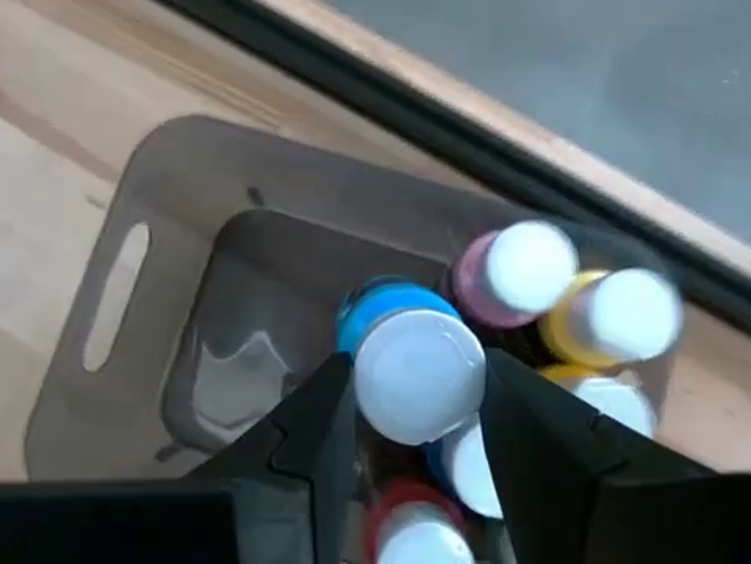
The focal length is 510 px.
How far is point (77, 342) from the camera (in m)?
0.246
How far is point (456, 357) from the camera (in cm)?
10.1
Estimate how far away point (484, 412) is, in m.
0.096
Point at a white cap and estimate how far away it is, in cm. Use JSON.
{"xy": [421, 361], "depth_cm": 10.1}
